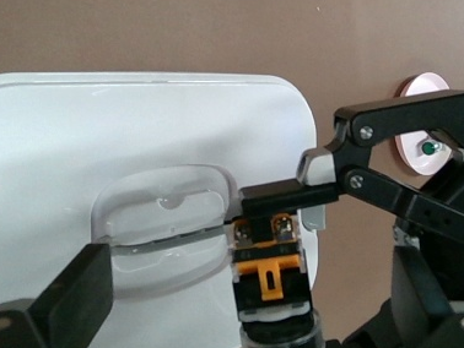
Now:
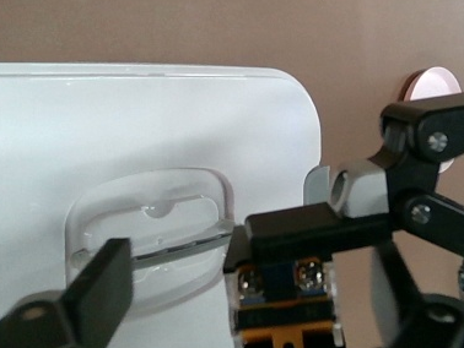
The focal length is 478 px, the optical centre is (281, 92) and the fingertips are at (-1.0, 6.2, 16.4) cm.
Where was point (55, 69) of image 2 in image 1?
[76, 77]
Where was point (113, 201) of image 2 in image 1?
[131, 194]
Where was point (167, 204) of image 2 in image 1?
[178, 196]
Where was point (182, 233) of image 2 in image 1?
[192, 223]
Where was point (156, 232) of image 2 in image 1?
[169, 221]
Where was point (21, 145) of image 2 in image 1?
[53, 144]
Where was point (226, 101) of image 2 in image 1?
[229, 105]
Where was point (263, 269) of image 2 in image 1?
[251, 220]
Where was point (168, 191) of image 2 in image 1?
[179, 185]
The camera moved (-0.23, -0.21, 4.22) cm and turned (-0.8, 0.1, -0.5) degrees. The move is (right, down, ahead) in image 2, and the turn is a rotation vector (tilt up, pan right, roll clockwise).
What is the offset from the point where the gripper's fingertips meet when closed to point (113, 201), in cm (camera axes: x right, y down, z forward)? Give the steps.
In image 1: (131, 194)
Lens distortion: small
Corrected for the turn = (131, 194) rotated by (0.8, -0.1, 0.5) degrees = (130, 186)
Parallax in x = 130 − 113 = 17 px
Pixels from centre = 130 − 281 = -151 px
Depth = (focal length × move right − pixels from centre × move ahead) ÷ parallax = (478 × (-0.23) − (-151) × 4.22) ÷ 17 = (-109.94 − (-637.22)) ÷ 17 = 527.28 ÷ 17 = 31.0 cm
Right of the camera ≈ -11.0 cm
Down from the camera ≈ 7.2 cm
From the fingertips = (right, down, depth) − fingertips = (-11.0, 7.2, 31.0) − (-1.0, 6.2, 16.4) = (-10.0, 1.0, 14.6) cm
Between the fingers? no
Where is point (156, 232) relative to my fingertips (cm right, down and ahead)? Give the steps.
In image 1: (169, 221)
Lens distortion: small
Corrected for the turn = (169, 221) rotated by (0.8, -0.1, 0.5) degrees = (167, 213)
Parallax in y = 213 − 232 = -19 px
Pixels from centre = 213 − 92 = 121 px
Depth = (focal length × move down − pixels from centre × move ahead) ÷ parallax = (478 × (-0.21) − 121 × 4.22) ÷ (-19) = (-100.38 − 510.62) ÷ (-19) = -611 ÷ (-19) = 32.2 cm
Right of the camera = (x − centre x) × depth ÷ focal length = (156 − 281) × 32.2 ÷ 478 = -8.4 cm
Down from the camera = (y − centre y) × depth ÷ focal length = (232 − 92) × 32.2 ÷ 478 = 9.4 cm
From the fingertips = (right, down, depth) − fingertips = (-8.4, 9.4, 32.2) − (-1.0, 6.2, 16.4) = (-7.4, 3.2, 15.8) cm
Between the fingers? no
